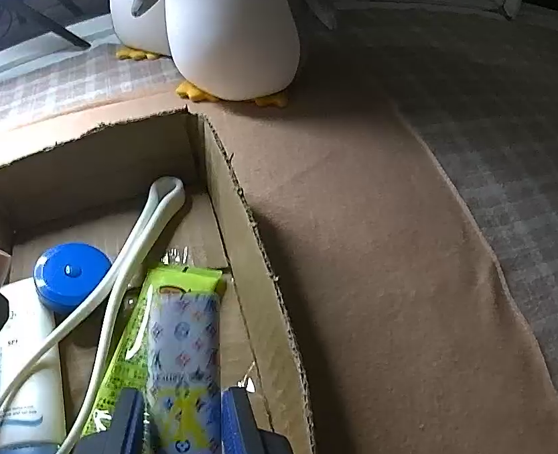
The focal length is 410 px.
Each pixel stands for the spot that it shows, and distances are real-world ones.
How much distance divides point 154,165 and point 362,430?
21.7 centimetres

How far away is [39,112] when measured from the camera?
0.389 metres

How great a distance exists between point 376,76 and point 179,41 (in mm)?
205

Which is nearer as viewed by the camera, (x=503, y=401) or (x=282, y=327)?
(x=282, y=327)

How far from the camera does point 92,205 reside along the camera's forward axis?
0.925ft

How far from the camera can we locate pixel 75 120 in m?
0.367

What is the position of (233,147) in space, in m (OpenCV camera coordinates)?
(-0.035, -0.065, 0.332)

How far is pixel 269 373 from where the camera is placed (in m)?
0.194

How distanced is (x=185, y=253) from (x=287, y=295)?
0.232 ft

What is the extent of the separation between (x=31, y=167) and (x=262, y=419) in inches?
8.71

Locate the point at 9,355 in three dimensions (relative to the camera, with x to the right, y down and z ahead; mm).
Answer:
(-145, 67, 181)

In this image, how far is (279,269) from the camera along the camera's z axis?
0.852 ft

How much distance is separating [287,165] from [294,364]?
18.9 cm

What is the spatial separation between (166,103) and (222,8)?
0.123 metres

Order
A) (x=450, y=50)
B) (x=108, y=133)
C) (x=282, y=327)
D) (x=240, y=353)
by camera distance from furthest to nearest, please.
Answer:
(x=450, y=50) → (x=108, y=133) → (x=240, y=353) → (x=282, y=327)

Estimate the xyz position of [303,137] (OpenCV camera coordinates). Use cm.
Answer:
(2.2, -7.4, 34.0)

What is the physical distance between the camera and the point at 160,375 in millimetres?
108

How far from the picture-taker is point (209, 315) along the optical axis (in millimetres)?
118

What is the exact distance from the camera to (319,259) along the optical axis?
265 mm

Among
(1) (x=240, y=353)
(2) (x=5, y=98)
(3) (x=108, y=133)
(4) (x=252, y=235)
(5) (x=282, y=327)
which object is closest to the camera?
(5) (x=282, y=327)

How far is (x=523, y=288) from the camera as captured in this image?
0.860ft

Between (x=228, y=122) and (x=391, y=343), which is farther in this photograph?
(x=228, y=122)

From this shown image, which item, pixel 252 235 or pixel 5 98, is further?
pixel 5 98
